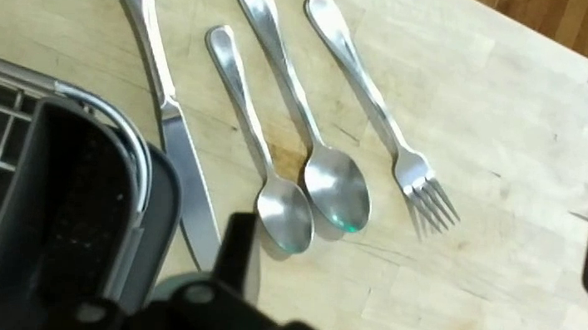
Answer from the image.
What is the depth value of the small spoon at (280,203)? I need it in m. About 0.432 metres.
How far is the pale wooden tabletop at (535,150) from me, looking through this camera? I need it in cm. About 47.5 centimetres.
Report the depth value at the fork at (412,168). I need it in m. About 0.453 metres.
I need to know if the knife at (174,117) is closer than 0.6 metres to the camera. Yes.
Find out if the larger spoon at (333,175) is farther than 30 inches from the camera No.
